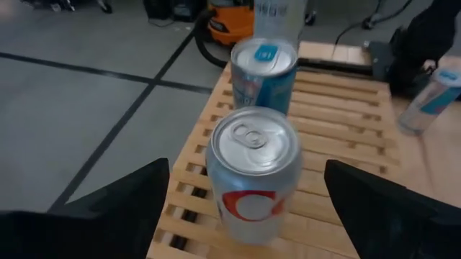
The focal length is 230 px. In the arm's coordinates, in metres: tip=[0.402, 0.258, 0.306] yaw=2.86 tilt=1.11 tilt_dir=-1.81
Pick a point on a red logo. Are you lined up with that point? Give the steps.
Red logo: at (235, 201)
Spot straight below the gripper: (255, 208)
Offset right in the image ≈ -0.012 m
Offset up in the image ≈ 0.006 m
Image right, in the arm's axes = (cos(yaw), sin(yaw)) = (cos(2.86), sin(2.86)) = (-0.961, 0.278)
Image up, in the arm's axes = (-sin(yaw), cos(yaw)) = (-0.278, -0.961)
Move = offset right × image right + offset up × image up = -0.012 × (-0.961, 0.278) + 0.006 × (-0.278, -0.961) = (0.010, -0.009) m
Goal = tip + move = (0.402, 0.258) + (0.010, -0.009) = (0.412, 0.249) m
Length of the move = √(0.010² + (-0.009)²) = 0.013 m
Lined up (within 0.02 m)? 0.013 < 0.02, so yes
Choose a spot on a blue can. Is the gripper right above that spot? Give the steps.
Blue can: at (264, 72)
Spot straight below the gripper: (255, 208)
Offset right in the image ≈ 0.014 m
Offset up in the image ≈ 0.085 m
Image right, in the arm's axes = (cos(yaw), sin(yaw)) = (cos(2.86), sin(2.86)) = (-0.961, 0.278)
Image up, in the arm's axes = (-sin(yaw), cos(yaw)) = (-0.278, -0.961)
Move = offset right × image right + offset up × image up = 0.014 × (-0.961, 0.278) + 0.085 × (-0.278, -0.961) = (-0.037, -0.078) m
Goal = tip + move = (0.402, 0.258) + (-0.037, -0.078) = (0.365, 0.180) m
Length of the move = √((-0.037)² + (-0.078)²) = 0.086 m
Lined up (within 0.02 m)? 0.086 ≥ 0.02, so no
